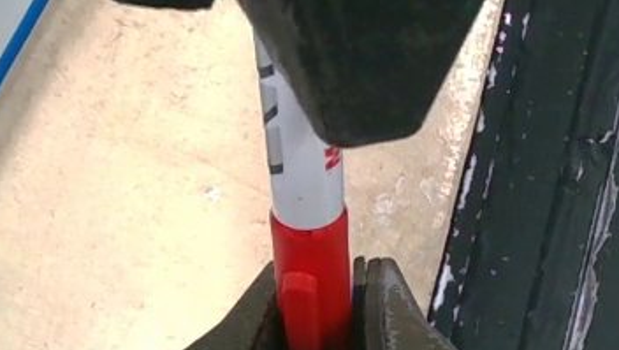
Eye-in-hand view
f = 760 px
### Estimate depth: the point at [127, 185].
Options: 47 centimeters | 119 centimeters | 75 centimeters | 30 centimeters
30 centimeters

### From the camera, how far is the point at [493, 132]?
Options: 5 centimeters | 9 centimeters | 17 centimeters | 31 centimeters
31 centimeters

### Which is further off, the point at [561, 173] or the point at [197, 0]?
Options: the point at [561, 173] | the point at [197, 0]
the point at [561, 173]

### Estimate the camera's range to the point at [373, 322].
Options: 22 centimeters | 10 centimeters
10 centimeters

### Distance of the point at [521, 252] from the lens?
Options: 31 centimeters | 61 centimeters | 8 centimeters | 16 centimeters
31 centimeters

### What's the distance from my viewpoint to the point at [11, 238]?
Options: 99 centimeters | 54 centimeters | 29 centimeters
29 centimeters

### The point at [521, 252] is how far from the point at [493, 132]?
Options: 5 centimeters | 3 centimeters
5 centimeters

